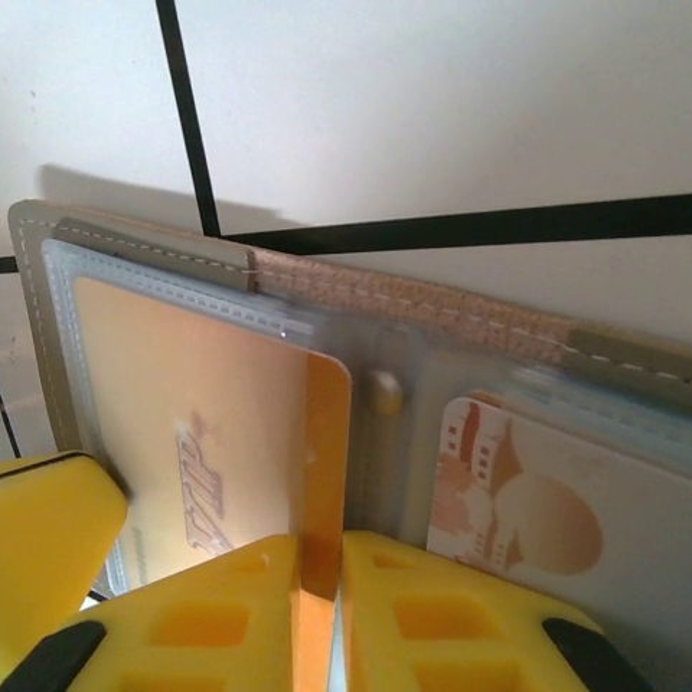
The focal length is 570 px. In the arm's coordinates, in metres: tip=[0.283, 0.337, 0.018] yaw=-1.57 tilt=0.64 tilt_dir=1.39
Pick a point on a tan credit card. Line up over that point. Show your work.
Tan credit card: at (326, 462)
Spot straight below the gripper: (322, 562)
Error right in the image ≈ 0.003 m
Error up in the image ≈ 0.021 m
Image right, in the arm's axes = (cos(yaw), sin(yaw)) = (cos(-1.57), sin(-1.57)) = (0.001, -1.000)
Image up, in the arm's axes = (-sin(yaw), cos(yaw)) = (1.000, 0.001)
Move = error right * image right + error up * image up = 0.003 * (0.001, -1.000) + 0.021 * (1.000, 0.001) = (0.021, -0.003) m
New position = tip + move = (0.283, 0.337) + (0.021, -0.003) = (0.304, 0.334) m
Distance to move = sqrt(0.021^2 + (-0.003)^2) = 0.021 m
Lined up before moving (within 0.02 m)? 0.021 >= 0.02, so no
